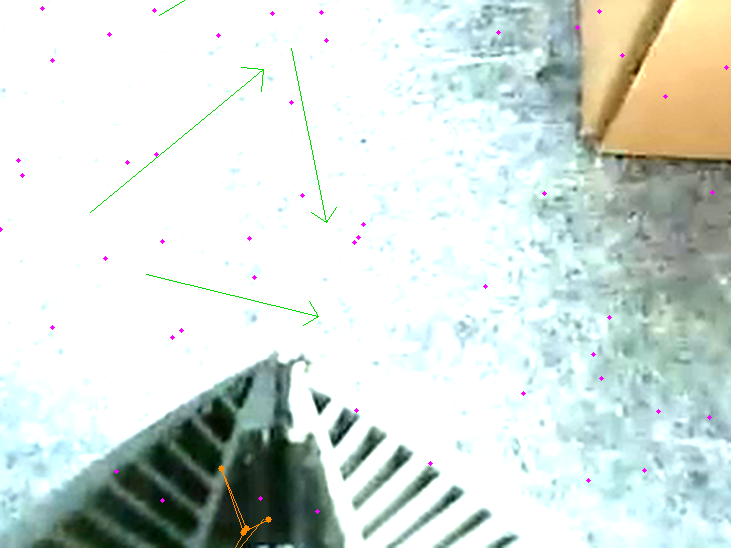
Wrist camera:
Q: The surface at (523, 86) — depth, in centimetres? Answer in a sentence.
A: The range from the camera to the surface at (523, 86) is 20.4 cm.
